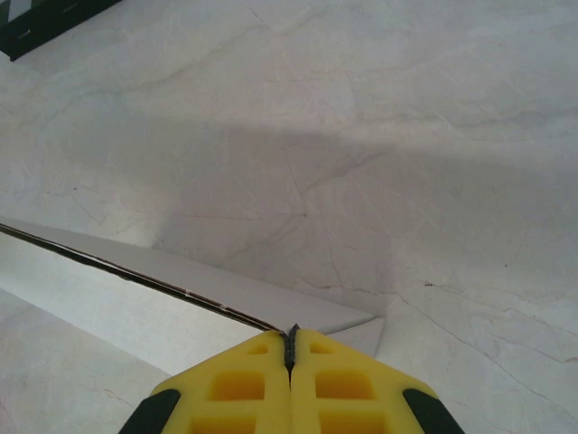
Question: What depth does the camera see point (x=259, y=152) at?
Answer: Depth: 28.8 cm.

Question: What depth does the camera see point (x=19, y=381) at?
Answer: Depth: 33.5 cm.

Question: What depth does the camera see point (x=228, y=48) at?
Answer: Depth: 32.8 cm.

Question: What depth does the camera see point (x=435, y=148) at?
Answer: Depth: 23.5 cm.

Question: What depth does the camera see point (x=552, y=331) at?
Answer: Depth: 18.9 cm.

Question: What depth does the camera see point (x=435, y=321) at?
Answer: Depth: 21.2 cm.

